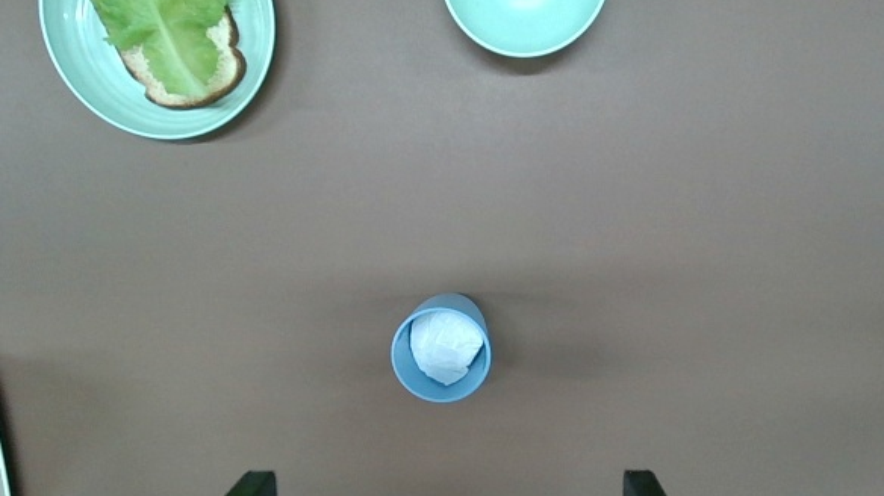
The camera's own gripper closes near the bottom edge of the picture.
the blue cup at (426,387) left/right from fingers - Left 0.045 m
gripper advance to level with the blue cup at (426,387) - 0.338 m
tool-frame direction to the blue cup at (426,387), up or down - Down
